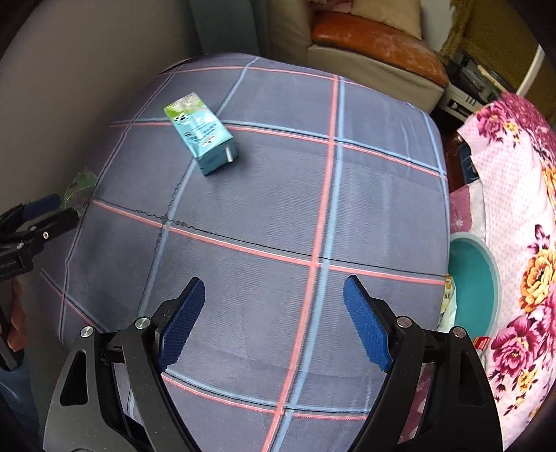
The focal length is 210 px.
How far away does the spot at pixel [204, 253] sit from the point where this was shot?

207 mm or so.

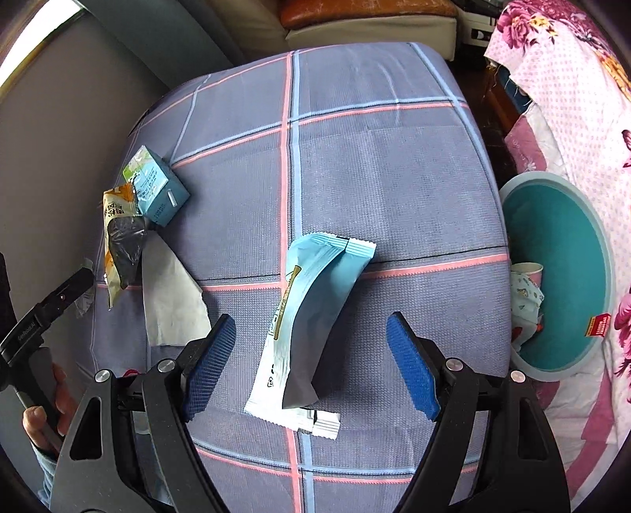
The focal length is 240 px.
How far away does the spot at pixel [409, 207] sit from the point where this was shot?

161 mm or so.

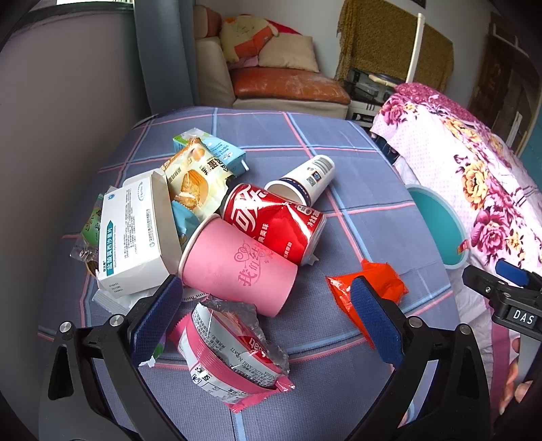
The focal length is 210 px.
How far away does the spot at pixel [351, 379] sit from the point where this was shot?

143 mm or so.

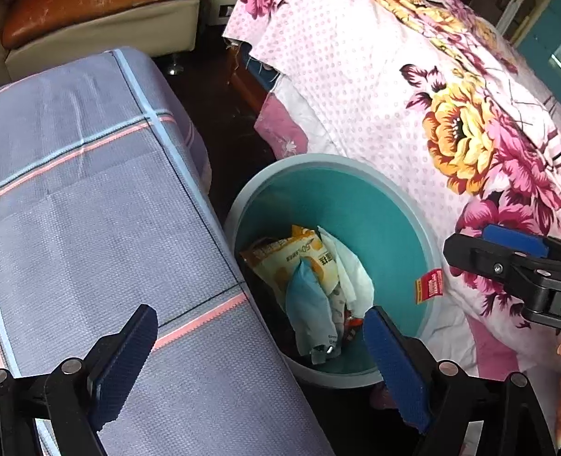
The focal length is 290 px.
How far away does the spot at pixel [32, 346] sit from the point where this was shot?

107 mm or so.

